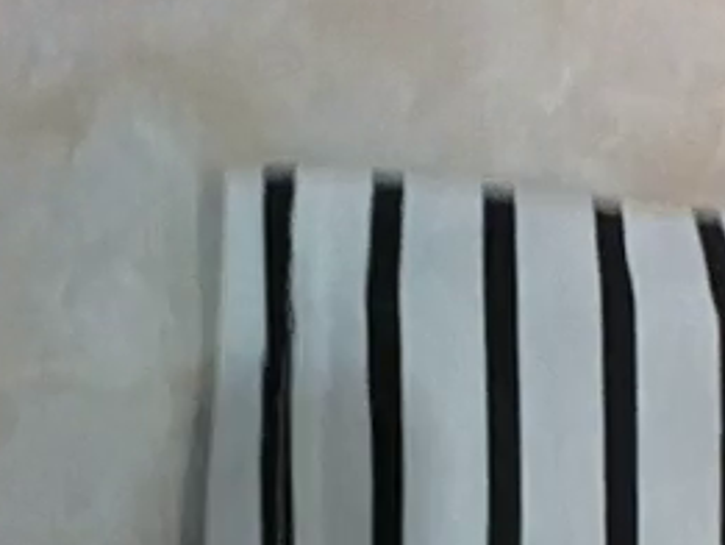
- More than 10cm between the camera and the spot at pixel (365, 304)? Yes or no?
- yes
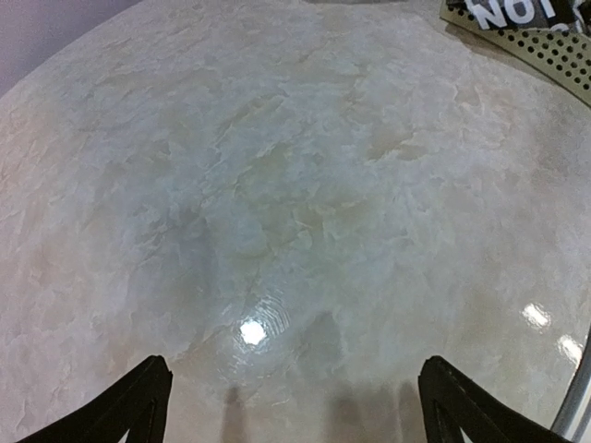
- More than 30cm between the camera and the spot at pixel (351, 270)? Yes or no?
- no
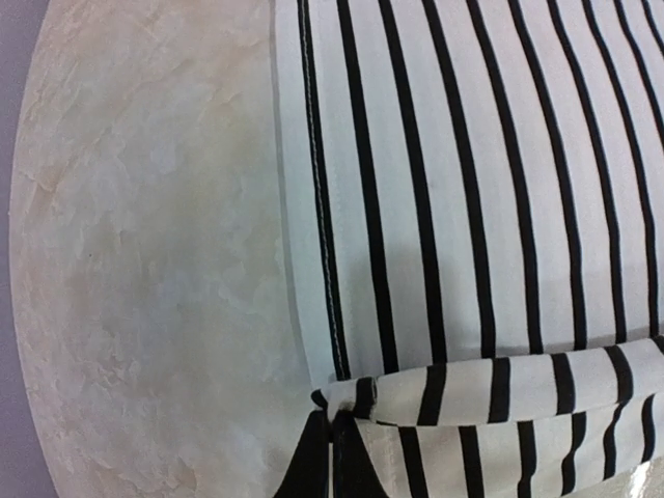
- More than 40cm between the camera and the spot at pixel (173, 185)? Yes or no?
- no
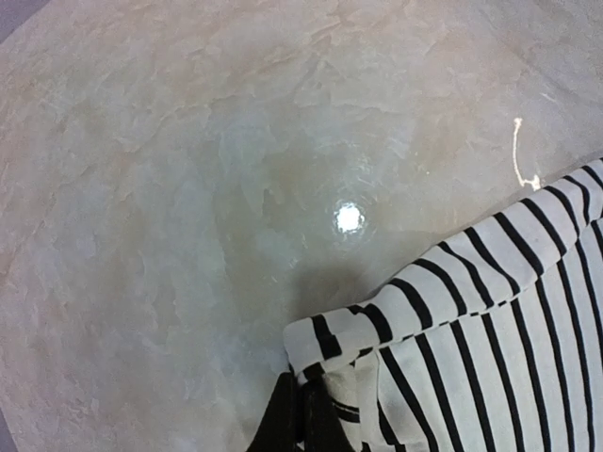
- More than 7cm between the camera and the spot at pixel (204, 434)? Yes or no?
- yes
